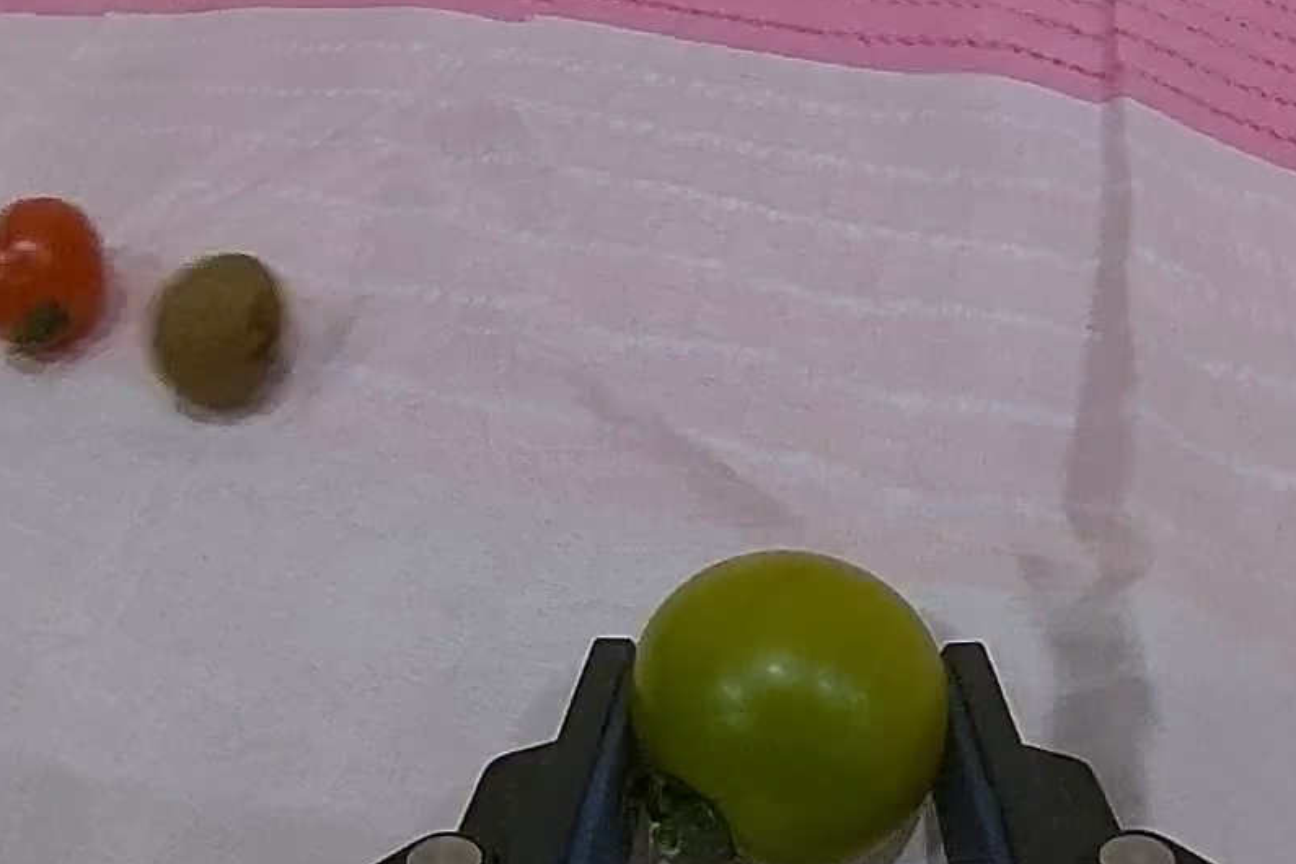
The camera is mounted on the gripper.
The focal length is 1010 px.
Pick the item nearer the photo's right edge: the green tomato located at (788,690) or the round brownish-green kiwi-like fruit located at (217,323)?

the green tomato

Would the green tomato located at (788,690) need a longer hook than the round brownish-green kiwi-like fruit located at (217,323) to pull it in to the camera?

no

If the round brownish-green kiwi-like fruit located at (217,323) were nudged slightly to the right from the camera's view, would the round brownish-green kiwi-like fruit located at (217,323) and the green tomato located at (788,690) end up further apart or closer together?

closer together

